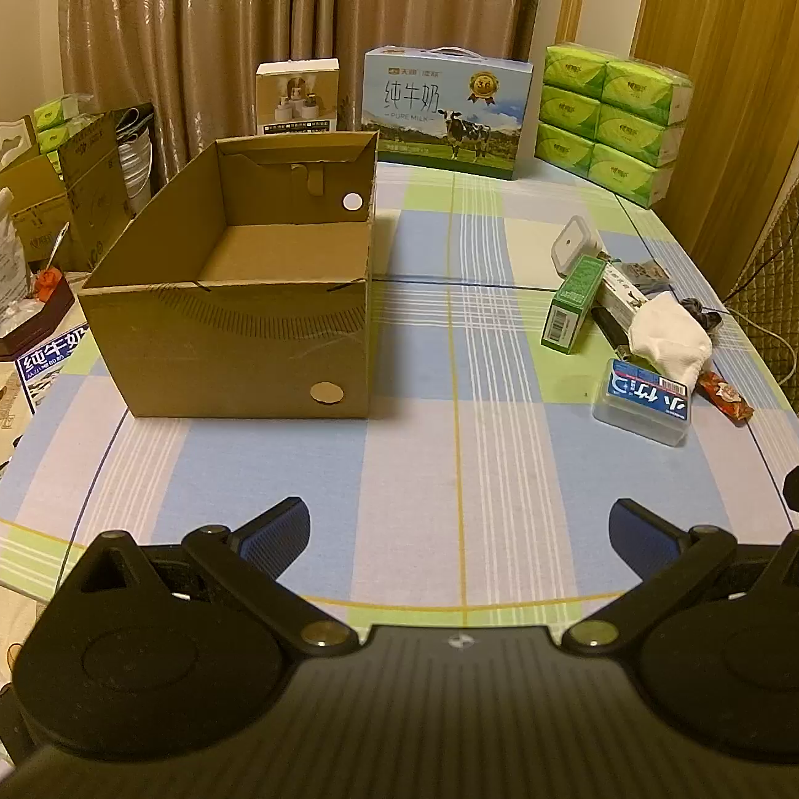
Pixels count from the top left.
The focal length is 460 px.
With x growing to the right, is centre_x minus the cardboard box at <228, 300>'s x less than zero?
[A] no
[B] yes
A
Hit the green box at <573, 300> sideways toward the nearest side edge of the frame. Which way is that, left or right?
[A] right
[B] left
A
